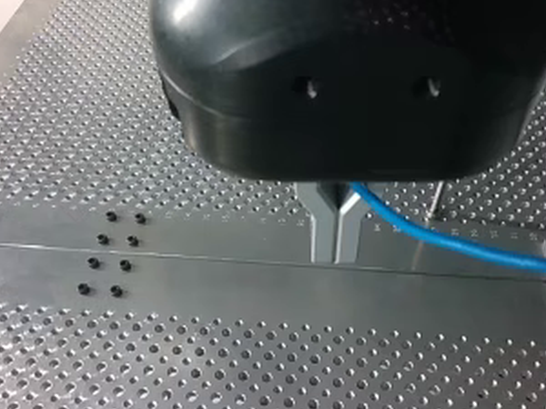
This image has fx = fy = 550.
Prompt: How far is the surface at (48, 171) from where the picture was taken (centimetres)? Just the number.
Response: 63.0

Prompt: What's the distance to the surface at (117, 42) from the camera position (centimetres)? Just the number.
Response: 80.4

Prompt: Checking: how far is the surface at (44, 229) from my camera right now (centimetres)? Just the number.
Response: 57.3

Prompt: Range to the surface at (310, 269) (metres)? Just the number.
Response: 0.536

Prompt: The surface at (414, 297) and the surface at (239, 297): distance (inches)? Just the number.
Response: 6.5

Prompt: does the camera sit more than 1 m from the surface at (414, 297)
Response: Nope

